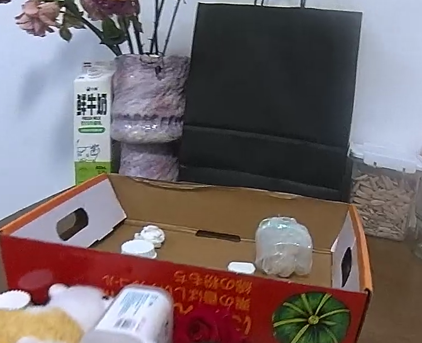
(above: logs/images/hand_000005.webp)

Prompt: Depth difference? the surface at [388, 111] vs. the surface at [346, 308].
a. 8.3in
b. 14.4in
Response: b

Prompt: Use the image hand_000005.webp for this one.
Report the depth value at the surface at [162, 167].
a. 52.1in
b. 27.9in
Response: b

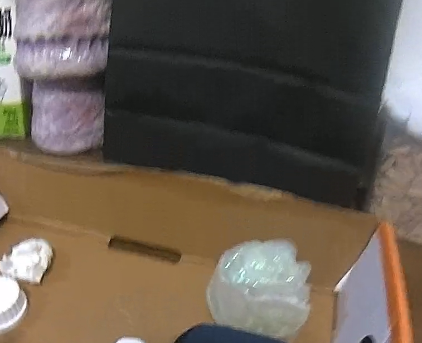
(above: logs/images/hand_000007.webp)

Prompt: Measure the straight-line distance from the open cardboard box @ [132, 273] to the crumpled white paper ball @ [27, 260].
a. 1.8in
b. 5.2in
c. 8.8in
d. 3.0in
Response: d

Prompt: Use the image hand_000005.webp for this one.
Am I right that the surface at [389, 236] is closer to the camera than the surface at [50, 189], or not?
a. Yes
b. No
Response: a

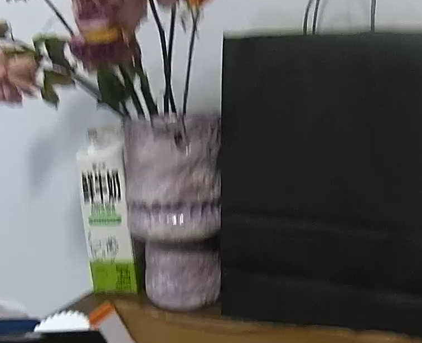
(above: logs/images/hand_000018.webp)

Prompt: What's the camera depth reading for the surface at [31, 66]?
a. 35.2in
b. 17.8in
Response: b

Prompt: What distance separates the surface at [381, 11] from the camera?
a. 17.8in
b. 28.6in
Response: a

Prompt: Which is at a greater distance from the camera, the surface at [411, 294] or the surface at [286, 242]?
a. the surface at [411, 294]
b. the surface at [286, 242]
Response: b

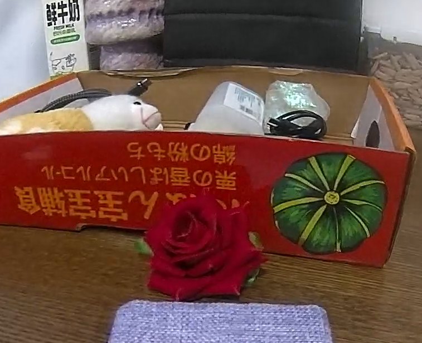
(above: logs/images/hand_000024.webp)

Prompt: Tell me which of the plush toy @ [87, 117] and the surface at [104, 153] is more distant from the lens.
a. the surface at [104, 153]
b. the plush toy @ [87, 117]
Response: b

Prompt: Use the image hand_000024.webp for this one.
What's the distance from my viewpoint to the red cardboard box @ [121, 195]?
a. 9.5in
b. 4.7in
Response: a

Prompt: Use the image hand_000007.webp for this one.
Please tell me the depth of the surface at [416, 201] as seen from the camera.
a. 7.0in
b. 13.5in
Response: b

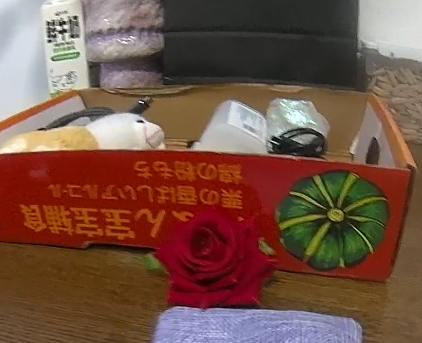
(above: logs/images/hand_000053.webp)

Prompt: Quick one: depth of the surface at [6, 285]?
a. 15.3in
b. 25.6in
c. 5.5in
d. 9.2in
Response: d

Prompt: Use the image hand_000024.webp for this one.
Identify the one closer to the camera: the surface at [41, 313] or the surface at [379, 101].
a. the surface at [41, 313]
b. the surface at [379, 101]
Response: a

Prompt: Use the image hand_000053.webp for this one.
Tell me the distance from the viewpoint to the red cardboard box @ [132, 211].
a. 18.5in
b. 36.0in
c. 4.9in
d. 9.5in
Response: d

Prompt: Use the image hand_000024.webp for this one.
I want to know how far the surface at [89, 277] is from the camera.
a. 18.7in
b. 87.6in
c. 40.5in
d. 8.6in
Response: d

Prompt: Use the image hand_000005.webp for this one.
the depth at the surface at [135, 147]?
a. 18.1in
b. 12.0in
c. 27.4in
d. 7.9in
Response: c

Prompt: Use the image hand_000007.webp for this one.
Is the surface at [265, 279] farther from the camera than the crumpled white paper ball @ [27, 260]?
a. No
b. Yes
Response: a

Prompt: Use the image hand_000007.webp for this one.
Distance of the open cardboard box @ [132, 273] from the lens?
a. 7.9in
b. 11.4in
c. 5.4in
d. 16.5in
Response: b

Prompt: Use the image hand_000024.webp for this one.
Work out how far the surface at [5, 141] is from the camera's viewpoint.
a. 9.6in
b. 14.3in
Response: a

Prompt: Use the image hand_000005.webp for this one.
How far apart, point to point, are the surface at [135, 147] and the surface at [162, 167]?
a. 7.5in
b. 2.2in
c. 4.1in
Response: b

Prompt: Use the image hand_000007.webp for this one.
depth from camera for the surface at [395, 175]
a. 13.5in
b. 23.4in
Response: a

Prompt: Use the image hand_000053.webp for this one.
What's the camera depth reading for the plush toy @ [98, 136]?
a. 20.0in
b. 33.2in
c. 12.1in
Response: c

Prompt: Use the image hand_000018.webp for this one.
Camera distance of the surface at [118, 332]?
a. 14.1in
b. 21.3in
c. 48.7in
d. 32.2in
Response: a

